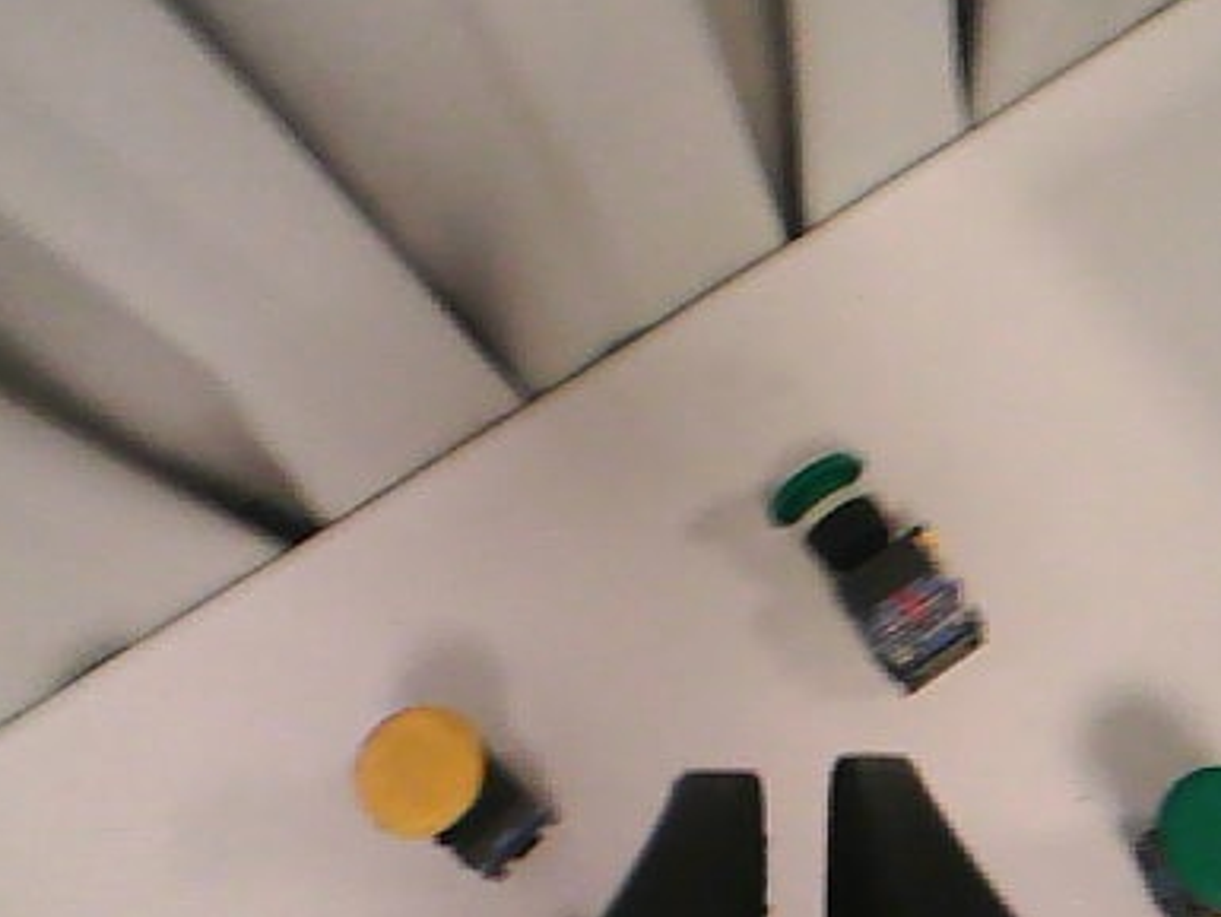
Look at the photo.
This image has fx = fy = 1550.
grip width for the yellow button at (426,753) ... 3.8 cm
